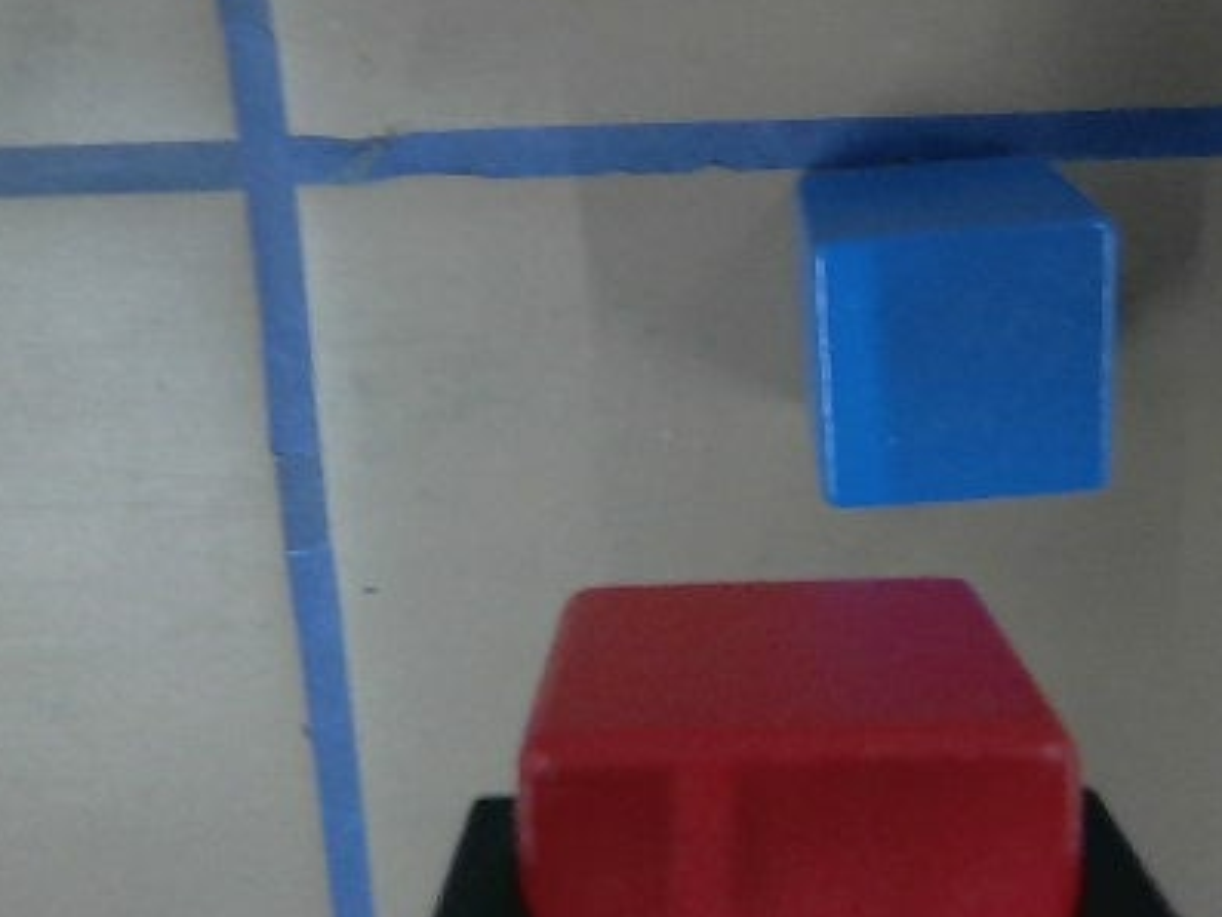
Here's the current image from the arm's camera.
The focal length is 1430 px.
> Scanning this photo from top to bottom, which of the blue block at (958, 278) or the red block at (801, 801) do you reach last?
The red block
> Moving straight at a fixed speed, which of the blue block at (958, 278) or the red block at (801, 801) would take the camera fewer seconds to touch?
The red block
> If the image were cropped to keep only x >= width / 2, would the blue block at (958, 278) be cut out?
No
